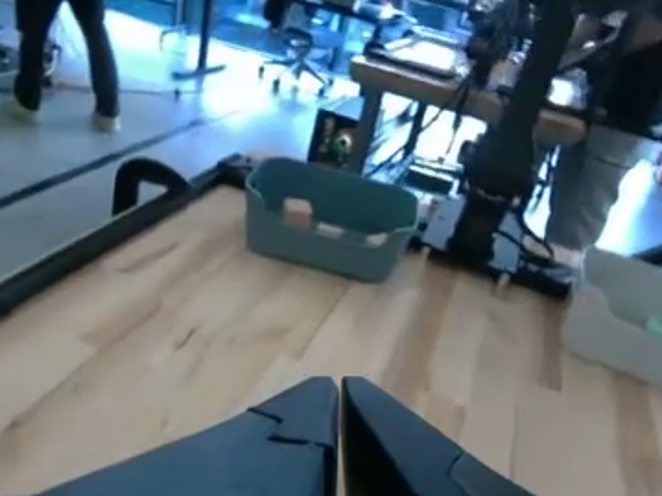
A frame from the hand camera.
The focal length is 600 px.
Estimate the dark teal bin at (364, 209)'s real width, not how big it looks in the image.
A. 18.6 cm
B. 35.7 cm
A
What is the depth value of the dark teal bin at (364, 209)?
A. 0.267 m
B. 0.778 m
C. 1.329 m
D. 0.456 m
B
